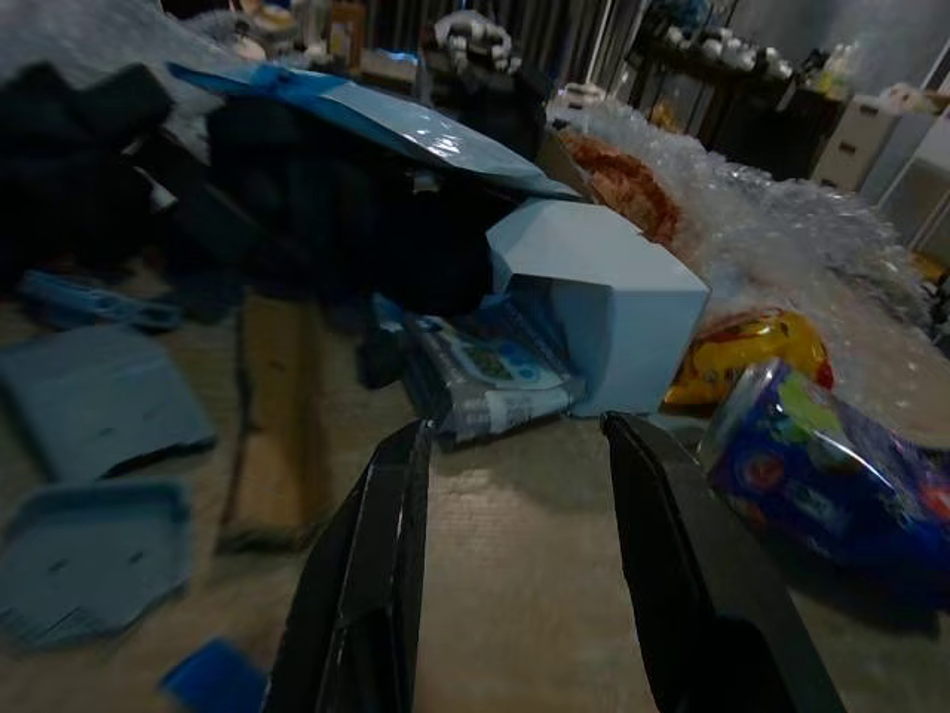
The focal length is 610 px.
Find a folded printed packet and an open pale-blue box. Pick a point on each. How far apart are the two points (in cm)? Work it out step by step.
Folded printed packet: pixel (490, 379), depth ≈ 25.3 cm
Open pale-blue box: pixel (601, 305), depth ≈ 24.0 cm
Difference in the image plane ≈ 5.3 cm
Depth difference = 25.3 - 24.0 = 1.3 cm
Straight-line distance = sqrt(difference in the image plane^2 + depth difference^2) = sqrt(5.3^2 + 1.3^2) = 5.5 cm
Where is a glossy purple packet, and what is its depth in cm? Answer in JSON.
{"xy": [830, 470], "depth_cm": 19.8}
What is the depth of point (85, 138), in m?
0.24
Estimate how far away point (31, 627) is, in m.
0.15
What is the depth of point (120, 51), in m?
0.29
